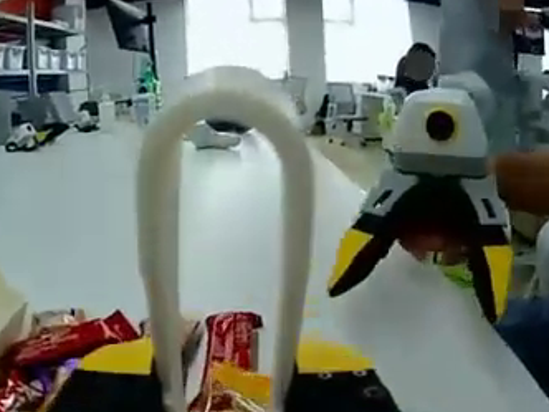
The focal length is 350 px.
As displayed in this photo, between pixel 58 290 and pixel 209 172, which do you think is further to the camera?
pixel 209 172

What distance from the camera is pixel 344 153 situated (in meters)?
4.46

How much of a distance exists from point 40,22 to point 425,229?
157.68 inches

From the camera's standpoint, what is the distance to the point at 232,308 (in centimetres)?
24.7

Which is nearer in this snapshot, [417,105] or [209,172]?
[417,105]

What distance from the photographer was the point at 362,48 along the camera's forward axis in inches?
209.13

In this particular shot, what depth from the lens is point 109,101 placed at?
1176 mm

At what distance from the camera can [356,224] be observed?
23.7 cm

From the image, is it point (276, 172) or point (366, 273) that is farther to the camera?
point (276, 172)

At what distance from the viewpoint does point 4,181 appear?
57.4cm

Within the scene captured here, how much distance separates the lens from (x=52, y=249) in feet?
1.04

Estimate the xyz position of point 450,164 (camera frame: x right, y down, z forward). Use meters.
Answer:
(0.135, -0.029, 0.240)

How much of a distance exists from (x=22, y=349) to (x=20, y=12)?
459.4 cm

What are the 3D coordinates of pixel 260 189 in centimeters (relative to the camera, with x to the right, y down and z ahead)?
(-2.1, -2.5, 51.9)

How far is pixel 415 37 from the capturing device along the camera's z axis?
17.283 ft

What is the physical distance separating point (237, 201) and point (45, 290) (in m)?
0.28

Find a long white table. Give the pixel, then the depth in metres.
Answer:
(68, 227), 0.370 metres

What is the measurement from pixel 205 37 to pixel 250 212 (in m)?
5.51
